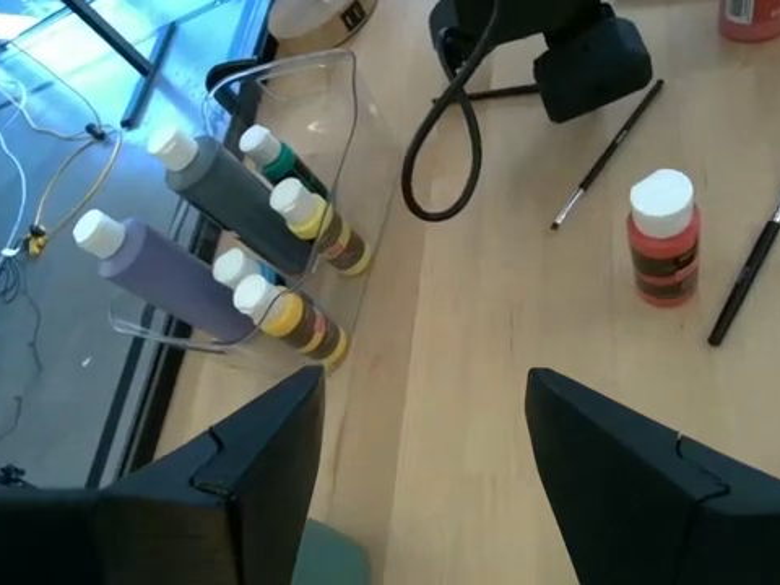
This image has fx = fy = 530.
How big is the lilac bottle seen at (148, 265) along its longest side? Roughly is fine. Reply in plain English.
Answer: From one end to the other, the lilac bottle seen at (148, 265) is roughly 16 centimeters.
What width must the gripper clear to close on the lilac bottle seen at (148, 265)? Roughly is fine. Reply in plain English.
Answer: Edge to edge, the lilac bottle seen at (148, 265) spans 4 centimeters.
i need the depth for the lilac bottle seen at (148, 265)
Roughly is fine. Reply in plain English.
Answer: Measured from the camera, the lilac bottle seen at (148, 265) is 37 centimeters away.
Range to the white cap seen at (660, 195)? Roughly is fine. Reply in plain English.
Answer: As far as I can tell, the white cap seen at (660, 195) is 25 centimeters from the camera.
